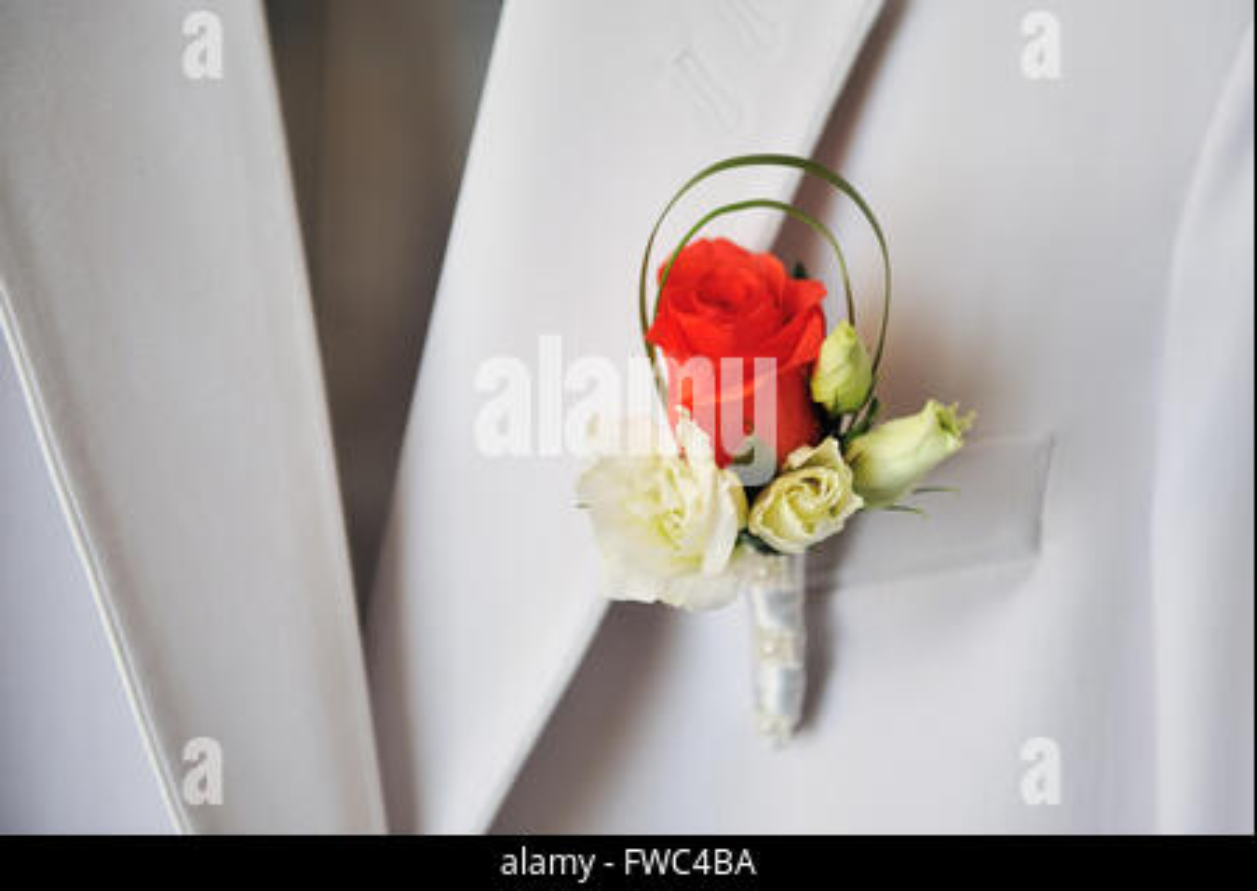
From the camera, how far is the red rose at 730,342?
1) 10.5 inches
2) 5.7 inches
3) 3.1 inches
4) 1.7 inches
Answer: 1
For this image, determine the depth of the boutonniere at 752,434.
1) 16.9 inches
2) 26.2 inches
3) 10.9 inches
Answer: 3
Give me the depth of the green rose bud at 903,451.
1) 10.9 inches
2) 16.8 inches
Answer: 1
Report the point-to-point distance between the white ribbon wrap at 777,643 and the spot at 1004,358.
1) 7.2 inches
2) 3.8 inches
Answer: 2
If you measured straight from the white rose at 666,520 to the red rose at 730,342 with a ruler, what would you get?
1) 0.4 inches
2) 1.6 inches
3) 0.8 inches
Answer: 2
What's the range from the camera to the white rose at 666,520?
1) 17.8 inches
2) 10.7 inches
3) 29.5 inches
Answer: 2
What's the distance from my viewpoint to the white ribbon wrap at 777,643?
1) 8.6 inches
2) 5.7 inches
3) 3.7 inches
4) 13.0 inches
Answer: 4
